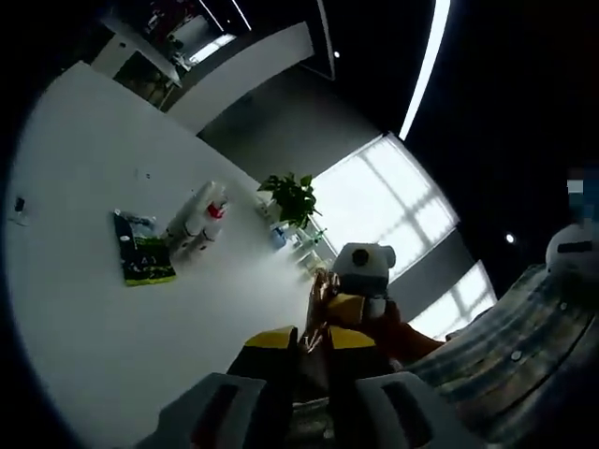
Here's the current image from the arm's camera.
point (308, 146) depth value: 2.61 metres
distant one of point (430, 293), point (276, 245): Point (430, 293)
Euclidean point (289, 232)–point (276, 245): 0.17 metres
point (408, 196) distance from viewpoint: 2.42 metres
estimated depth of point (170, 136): 0.61 metres
